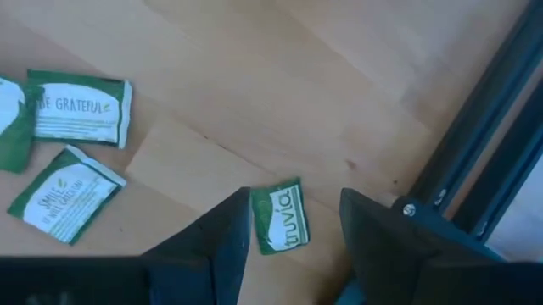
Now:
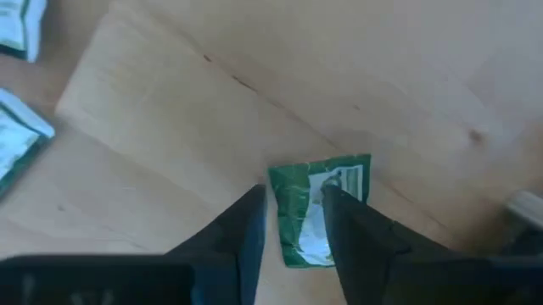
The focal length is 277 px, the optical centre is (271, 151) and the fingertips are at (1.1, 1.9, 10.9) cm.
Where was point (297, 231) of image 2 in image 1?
[267, 228]
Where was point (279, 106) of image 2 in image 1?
[245, 158]
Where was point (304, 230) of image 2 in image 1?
[270, 227]
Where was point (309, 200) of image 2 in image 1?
[273, 209]
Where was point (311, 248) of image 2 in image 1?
[276, 239]
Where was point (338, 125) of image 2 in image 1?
[278, 165]
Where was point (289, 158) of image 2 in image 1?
[255, 186]
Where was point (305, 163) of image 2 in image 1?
[266, 186]
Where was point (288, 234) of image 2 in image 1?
[261, 231]
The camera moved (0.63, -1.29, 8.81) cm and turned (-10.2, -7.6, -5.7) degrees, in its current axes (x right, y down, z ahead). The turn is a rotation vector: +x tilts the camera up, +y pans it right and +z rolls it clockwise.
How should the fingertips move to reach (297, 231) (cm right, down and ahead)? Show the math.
Same point in image 1: (267, 228)
Lens distortion: small
Without the rotation = (267, 228) rotated by (10.2, 7.6, 5.7) degrees = (298, 178)
Shift in y = 178 - 231 = -53 px
Pixels from centre = 178 - 151 = 27 px
Depth = (focal length * move down - pixels from centre * move ahead) / shift = (277 * (-1.29) - 27 * 8.81) / (-53) = (-357.33 - 237.87) / (-53) = -595.2 / (-53) = 11.2 cm
Right of the camera = (x - centre x) * depth / focal length = (297 - 271) * 11.2 / 277 = 1.1 cm
Down from the camera = (y - centre y) * depth / focal length = (231 - 151) * 11.2 / 277 = 3.2 cm
From the fingertips = (right, down, depth) - fingertips = (1.1, 3.2, 11.2) - (1.1, 1.9, 10.9) = (0.0, 1.3, 0.3) cm
Would the fingertips close on that exact spot? maybe
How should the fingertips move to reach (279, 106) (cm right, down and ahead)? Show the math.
Same point in image 1: (245, 158)
Lens distortion: small
Without the rotation = (245, 158) rotated by (10.2, 7.6, 5.7) degrees = (284, 108)
Shift in x = 284 - 279 = 5 px, too small to triangulate
Depth ~ 9.8 cm
Right of the camera = (x - centre x) * depth / focal length = (279 - 271) * 9.8 / 277 = 0.3 cm
Down from the camera = (y - centre y) * depth / focal length = (106 - 151) * 9.8 / 277 = -1.6 cm
From the fingertips = (right, down, depth) - fingertips = (0.3, -1.6, 9.8) - (1.1, 1.9, 10.9) = (-0.8, -3.5, -1.1) cm
Would the fingertips close on that exact spot? no
